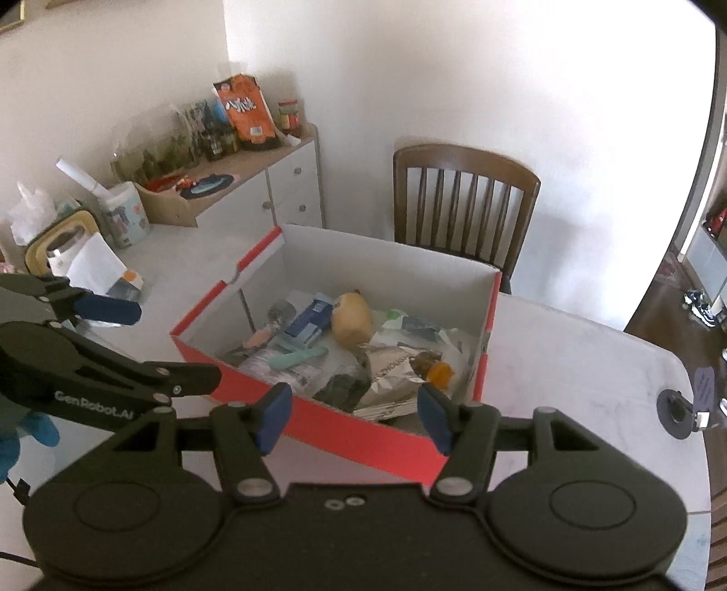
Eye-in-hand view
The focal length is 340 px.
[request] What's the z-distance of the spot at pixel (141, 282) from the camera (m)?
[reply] About 0.50m.
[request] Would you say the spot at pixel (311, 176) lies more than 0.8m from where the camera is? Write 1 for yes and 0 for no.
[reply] 1
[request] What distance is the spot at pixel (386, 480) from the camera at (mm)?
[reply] Around 293mm.
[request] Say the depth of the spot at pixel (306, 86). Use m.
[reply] About 0.94m from the camera.
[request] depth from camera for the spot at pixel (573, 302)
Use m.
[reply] The depth is 1.10m.
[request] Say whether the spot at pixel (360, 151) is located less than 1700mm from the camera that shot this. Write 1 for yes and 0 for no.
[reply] 1
